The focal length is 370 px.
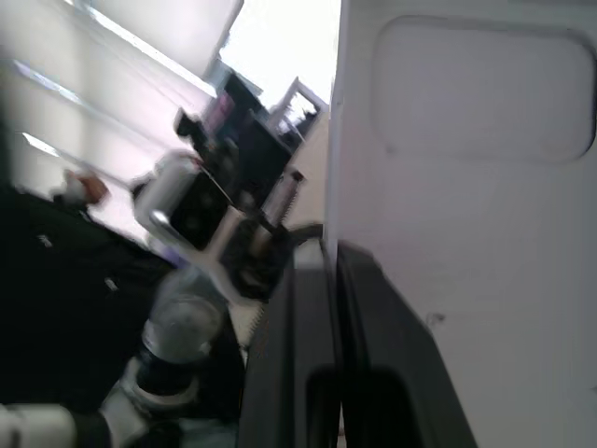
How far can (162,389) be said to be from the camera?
1.089ft

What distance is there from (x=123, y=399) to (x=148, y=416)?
29 mm

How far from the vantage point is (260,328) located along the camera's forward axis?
2.63 inches

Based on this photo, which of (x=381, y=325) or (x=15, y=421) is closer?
(x=381, y=325)

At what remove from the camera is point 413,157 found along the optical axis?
0.118 metres

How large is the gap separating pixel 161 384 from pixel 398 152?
310 millimetres

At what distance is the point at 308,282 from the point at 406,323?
0.066 ft

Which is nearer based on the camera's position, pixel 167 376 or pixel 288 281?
pixel 288 281

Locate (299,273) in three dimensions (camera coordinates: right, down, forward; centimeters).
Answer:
(0.1, 1.0, 7.6)

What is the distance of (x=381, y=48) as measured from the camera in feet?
0.387

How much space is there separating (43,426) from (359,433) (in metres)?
0.326

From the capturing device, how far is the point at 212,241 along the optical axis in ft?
0.738

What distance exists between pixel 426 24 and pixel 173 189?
0.145 metres

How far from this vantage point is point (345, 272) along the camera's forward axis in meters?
0.078

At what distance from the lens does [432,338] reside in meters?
0.065

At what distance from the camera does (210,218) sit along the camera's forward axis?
0.721 feet

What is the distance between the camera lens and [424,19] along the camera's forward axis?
0.394 ft

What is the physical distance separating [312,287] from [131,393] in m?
0.332

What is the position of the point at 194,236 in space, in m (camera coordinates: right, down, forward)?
(-0.058, 0.007, 0.215)

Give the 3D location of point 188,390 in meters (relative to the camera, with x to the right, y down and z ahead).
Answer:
(-0.098, 0.157, 0.344)
